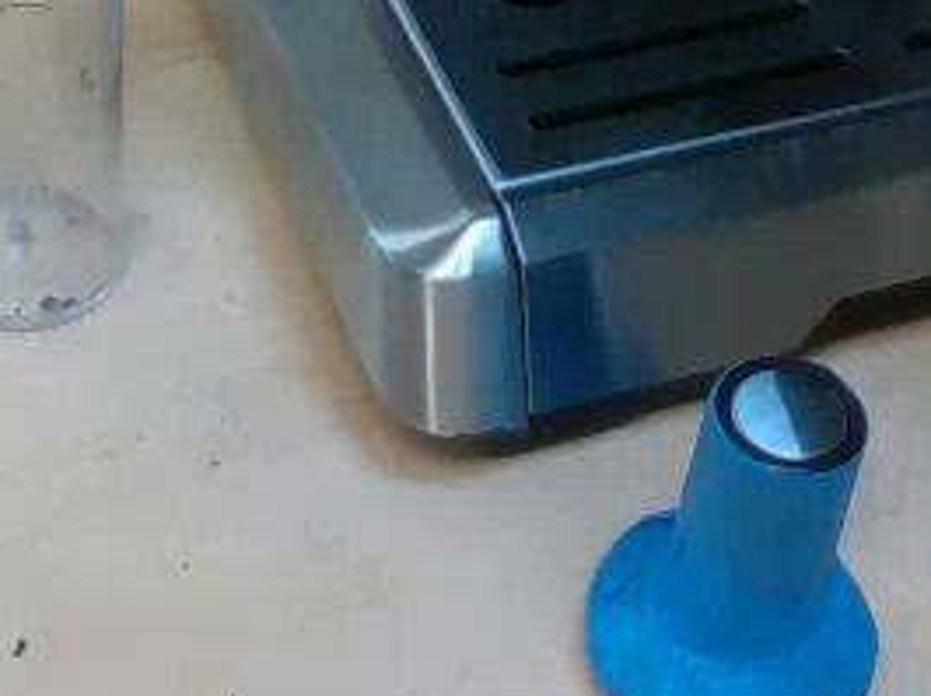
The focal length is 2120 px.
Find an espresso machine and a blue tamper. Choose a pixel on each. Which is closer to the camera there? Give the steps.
Espresso machine: pixel (393, 211), depth ≈ 38.4 cm
Blue tamper: pixel (736, 596), depth ≈ 34.7 cm
Comparison: 34.7 < 38.4
Answer: blue tamper
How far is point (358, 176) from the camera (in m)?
0.392
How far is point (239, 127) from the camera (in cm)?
47.6
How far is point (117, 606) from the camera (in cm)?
38.6
